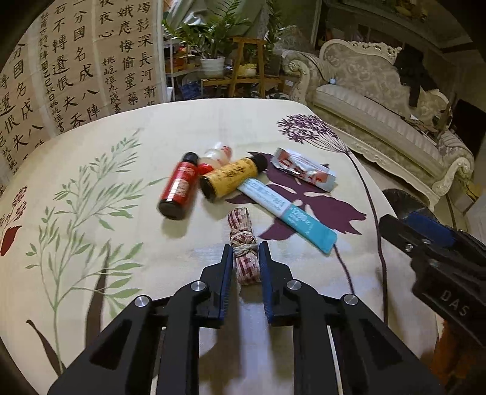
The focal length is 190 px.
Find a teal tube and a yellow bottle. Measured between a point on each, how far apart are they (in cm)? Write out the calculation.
Teal tube: pixel (289, 212), depth ≈ 15.0 cm
Yellow bottle: pixel (230, 178), depth ≈ 15.4 cm
Difference in the image plane ≈ 5.6 cm
Depth difference = 15.4 − 15.0 = 0.4 cm
Total distance = √(difference in the image plane² + depth difference²) = √(5.6² + 0.4²) = 5.6 cm
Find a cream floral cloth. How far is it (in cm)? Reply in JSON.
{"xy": [151, 128], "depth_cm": 24.9}
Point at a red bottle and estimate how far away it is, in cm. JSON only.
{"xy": [178, 189], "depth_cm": 14.2}
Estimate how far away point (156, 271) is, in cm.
11.8
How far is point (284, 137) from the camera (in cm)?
24.1
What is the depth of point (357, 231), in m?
0.150
